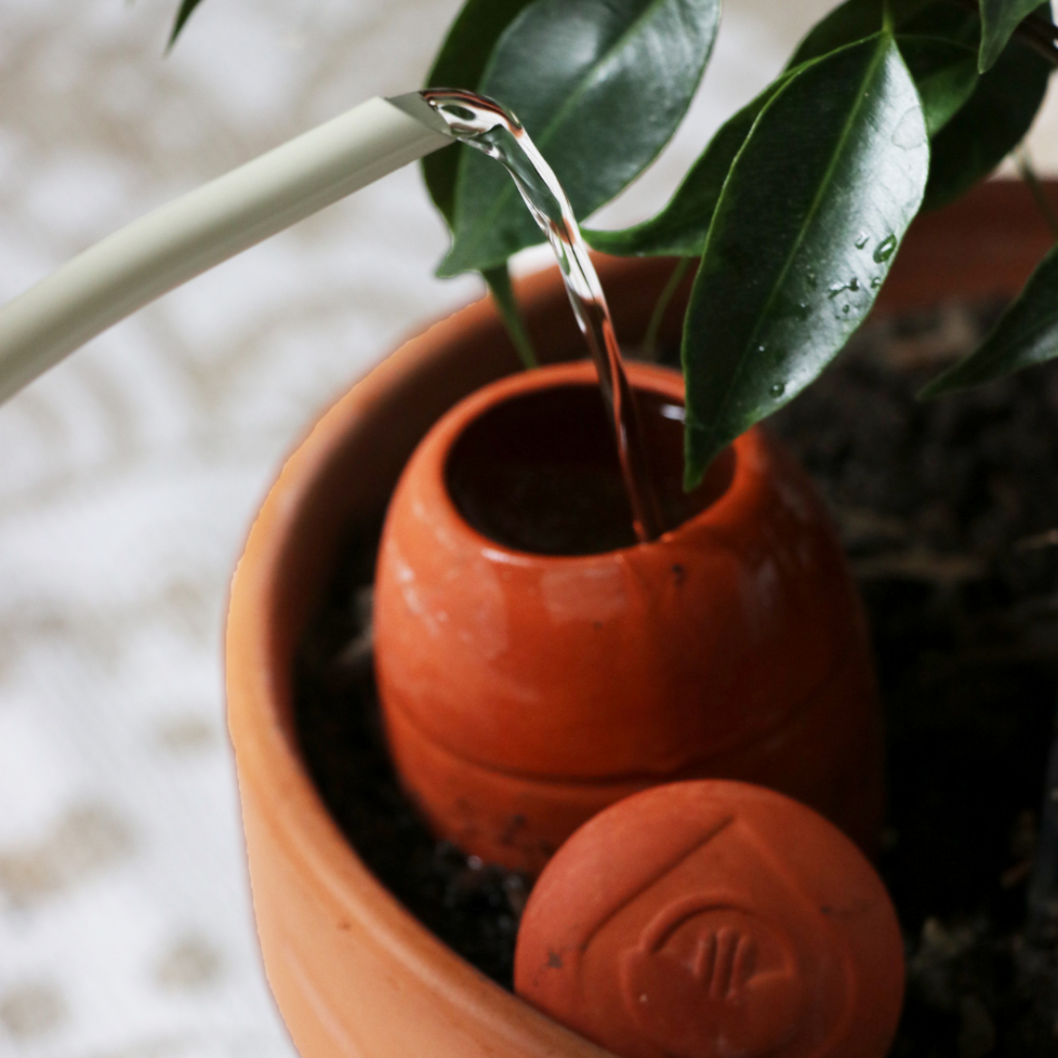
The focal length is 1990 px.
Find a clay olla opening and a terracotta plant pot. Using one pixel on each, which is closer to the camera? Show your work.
Clay olla opening: at (570, 472), depth ≈ 37.9 cm
Terracotta plant pot: at (611, 623), depth ≈ 33.3 cm
Comparison: 33.3 < 37.9
Closer: terracotta plant pot
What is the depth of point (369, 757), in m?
0.398
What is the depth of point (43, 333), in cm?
25.7
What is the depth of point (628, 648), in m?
0.334
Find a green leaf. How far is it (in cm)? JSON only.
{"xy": [800, 239], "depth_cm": 28.5}
